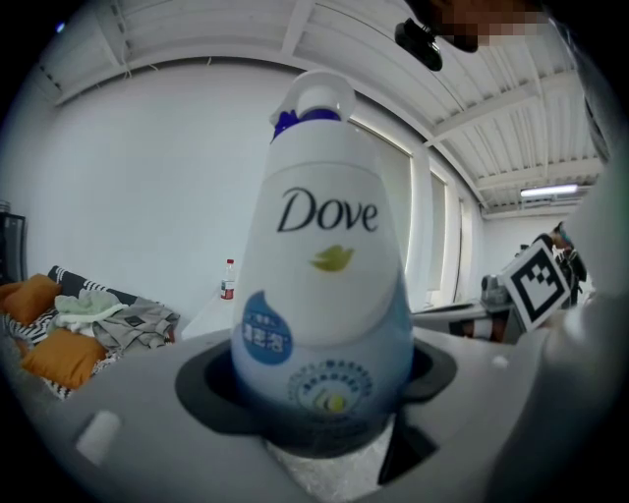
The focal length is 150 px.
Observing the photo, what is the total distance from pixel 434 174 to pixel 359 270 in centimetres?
282.7

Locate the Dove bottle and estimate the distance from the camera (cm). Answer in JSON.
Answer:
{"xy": [320, 286], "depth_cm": 5.6}

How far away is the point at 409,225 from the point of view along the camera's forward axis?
1.58 m

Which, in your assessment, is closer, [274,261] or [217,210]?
[274,261]

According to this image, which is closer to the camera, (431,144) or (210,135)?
(210,135)

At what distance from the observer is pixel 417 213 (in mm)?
1544

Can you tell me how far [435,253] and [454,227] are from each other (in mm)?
619

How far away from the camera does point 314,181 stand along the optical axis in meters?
0.07

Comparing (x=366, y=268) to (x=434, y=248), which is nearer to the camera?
(x=366, y=268)

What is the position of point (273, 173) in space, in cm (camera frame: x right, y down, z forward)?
(-2.4, -4.3, 7.5)

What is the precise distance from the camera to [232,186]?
2.645 ft

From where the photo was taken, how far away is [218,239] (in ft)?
2.57

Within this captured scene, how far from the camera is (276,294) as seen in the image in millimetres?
58

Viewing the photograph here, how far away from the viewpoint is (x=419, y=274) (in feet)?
4.72

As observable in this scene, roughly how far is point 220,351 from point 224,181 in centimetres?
101.7

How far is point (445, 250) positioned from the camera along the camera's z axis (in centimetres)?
191.4

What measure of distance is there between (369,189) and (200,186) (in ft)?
3.47

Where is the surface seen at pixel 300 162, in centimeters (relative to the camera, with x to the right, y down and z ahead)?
(-0.8, -4.5, 6.9)
